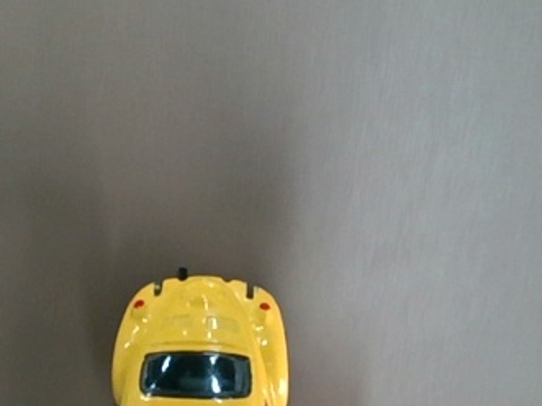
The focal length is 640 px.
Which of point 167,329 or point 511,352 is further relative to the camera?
point 511,352

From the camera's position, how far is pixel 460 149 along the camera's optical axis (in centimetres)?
17.2

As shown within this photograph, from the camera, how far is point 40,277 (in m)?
0.171

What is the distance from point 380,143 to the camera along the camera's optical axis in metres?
0.172

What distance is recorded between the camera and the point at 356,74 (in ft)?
0.563

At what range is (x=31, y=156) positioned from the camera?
0.171m

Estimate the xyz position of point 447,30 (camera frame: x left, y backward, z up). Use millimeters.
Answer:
(-45, -172, 44)

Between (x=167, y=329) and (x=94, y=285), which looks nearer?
(x=167, y=329)

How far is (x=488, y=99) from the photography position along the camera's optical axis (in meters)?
0.172

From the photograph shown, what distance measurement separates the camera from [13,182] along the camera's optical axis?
0.562 feet

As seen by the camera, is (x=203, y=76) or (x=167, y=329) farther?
(x=203, y=76)

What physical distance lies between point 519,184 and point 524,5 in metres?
0.045

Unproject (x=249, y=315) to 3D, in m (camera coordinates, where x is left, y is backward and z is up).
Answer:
(0.005, -0.157, -0.028)

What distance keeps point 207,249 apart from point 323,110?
48 mm

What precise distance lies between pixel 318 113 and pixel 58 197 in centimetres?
7.4

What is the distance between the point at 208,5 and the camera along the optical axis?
0.171m

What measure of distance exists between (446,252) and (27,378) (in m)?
0.121

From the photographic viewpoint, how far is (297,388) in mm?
172

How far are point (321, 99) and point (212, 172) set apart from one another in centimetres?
3.5

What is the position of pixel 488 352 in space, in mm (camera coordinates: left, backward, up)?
(-59, -173, -41)

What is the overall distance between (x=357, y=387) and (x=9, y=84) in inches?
4.96
